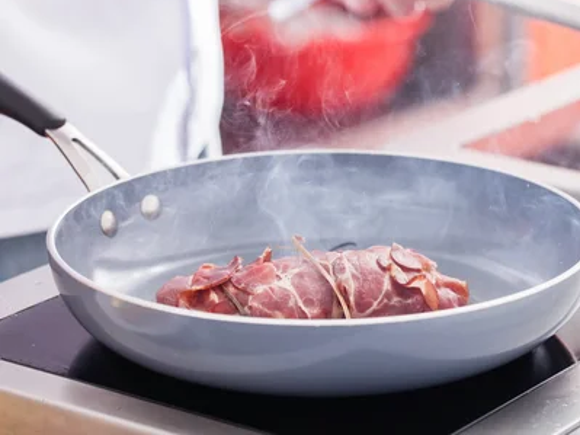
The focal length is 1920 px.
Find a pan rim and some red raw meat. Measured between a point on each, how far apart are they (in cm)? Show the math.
Pan rim: at (330, 323), depth ≈ 89.0 cm
Red raw meat: at (311, 287), depth ≈ 95.7 cm
Offset across the image ≈ 1.8 cm
Depth offset = 95.7 - 89.0 = 6.7 cm
Distance = sqrt(offset across the image^2 + depth offset^2) = sqrt(1.8^2 + 6.7^2) = 6.9 cm
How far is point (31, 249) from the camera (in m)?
1.24
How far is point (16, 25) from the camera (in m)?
1.23
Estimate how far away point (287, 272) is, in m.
0.96
